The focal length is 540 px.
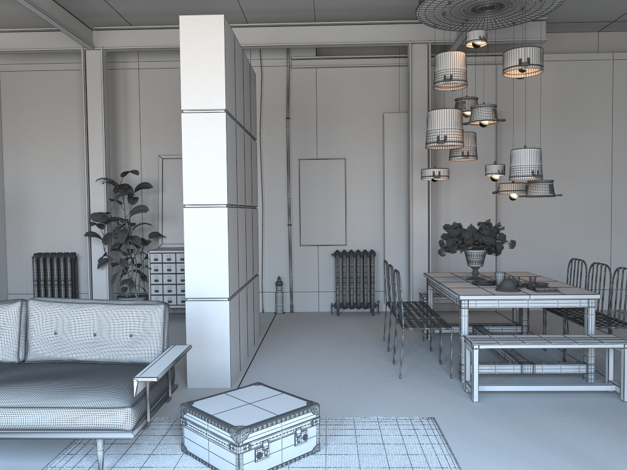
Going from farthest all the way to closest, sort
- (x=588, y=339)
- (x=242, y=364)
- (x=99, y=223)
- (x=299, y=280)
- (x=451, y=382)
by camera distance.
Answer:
(x=299, y=280) → (x=99, y=223) → (x=242, y=364) → (x=451, y=382) → (x=588, y=339)

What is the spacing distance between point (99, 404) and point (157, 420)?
1009 millimetres

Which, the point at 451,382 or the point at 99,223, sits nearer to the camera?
the point at 451,382

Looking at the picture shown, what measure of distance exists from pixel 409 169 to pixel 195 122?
3753 mm

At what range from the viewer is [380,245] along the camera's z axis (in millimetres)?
8318

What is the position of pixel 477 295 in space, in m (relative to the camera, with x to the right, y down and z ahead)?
(1.44, 0.54, 4.79)

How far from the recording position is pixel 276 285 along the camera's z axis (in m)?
8.28

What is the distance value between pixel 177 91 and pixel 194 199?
13.7 feet

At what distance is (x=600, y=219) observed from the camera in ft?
26.9

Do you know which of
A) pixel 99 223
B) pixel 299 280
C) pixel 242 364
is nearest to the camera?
pixel 242 364

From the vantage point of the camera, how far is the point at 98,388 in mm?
3272

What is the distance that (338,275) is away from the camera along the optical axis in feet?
26.3

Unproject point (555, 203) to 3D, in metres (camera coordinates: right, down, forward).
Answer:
(3.67, -0.48, 8.22)

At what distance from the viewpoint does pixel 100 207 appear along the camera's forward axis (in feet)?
25.5

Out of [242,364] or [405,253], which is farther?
[405,253]

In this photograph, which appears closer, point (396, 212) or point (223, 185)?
point (223, 185)

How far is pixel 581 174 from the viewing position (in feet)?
26.9

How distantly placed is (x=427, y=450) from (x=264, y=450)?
1.07m

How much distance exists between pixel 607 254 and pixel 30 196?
29.2ft

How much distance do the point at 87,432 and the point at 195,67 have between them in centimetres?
304

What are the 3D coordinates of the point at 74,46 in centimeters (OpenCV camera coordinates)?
(-338, -267, 768)

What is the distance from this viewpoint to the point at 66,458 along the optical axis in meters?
3.44

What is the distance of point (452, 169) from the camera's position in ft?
26.5
